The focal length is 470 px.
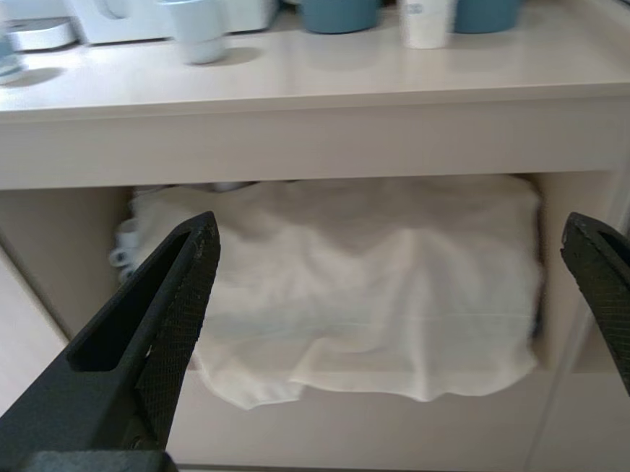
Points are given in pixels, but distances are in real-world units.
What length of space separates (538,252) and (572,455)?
0.45 meters

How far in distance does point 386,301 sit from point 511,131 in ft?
1.21

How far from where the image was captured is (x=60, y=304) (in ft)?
2.63

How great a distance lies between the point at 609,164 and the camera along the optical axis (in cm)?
50.4

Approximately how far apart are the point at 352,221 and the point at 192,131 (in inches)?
13.10

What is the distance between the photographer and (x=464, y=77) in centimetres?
49.1

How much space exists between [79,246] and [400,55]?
0.64m

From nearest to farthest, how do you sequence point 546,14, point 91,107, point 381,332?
point 91,107 < point 546,14 < point 381,332

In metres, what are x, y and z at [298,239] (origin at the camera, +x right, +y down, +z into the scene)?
(-0.025, 0.005, 0.783)

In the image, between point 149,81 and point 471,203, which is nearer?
point 149,81

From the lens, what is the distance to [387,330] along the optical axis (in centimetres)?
78.0

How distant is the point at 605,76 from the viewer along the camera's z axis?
1.491ft

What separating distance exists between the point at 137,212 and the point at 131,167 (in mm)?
347

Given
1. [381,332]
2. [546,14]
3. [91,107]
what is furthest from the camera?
[381,332]

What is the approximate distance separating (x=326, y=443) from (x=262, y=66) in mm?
743

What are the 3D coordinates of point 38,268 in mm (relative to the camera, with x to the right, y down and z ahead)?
(-426, 50, 758)

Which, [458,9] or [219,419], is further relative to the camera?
[219,419]

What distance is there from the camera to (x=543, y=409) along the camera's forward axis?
2.636ft

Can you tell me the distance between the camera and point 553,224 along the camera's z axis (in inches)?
28.02

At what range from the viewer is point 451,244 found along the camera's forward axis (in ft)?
2.42

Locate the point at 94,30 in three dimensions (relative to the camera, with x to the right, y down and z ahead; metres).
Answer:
(-0.328, -0.308, 0.732)

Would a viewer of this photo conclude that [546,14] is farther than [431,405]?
No

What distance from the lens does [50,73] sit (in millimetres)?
658
